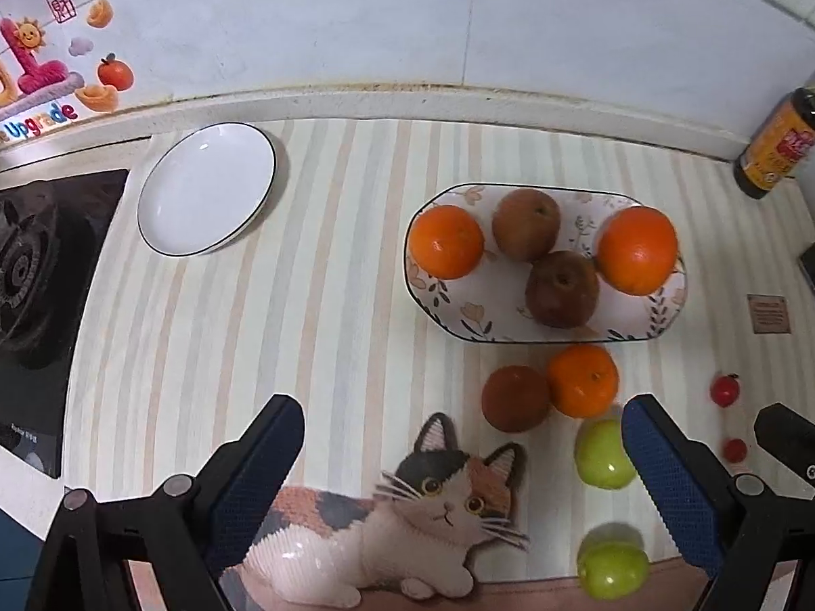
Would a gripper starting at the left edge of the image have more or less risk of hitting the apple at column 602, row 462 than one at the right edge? less
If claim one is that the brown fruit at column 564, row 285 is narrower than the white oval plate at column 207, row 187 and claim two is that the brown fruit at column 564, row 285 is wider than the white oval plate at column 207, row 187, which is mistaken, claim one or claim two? claim two
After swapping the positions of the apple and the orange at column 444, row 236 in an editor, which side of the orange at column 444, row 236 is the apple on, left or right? left
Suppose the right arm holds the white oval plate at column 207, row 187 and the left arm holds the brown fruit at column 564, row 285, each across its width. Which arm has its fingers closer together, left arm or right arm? left arm
